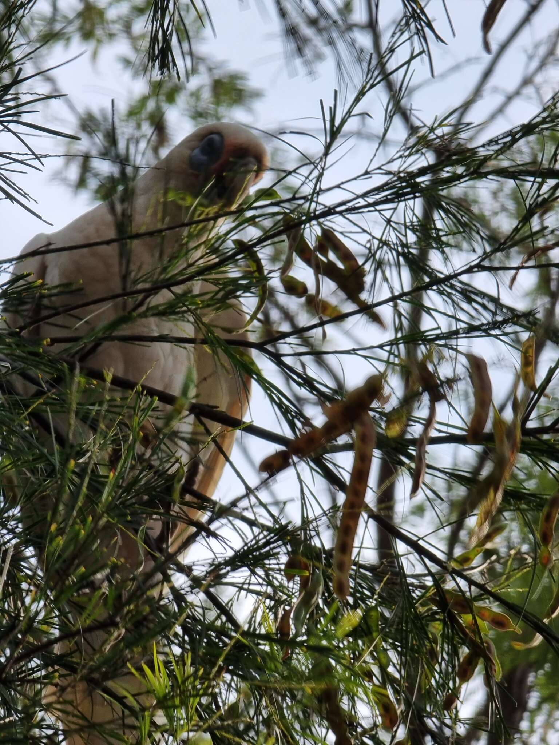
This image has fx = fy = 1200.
point-to-point distance the spot at <445, 155>–the dried seed pod at <352, 504>: 22.7 centimeters
distance from camera to the spot at <445, 155>: 73.0 centimeters
depth at the dried seed pod at <352, 504>: 65.1 centimeters
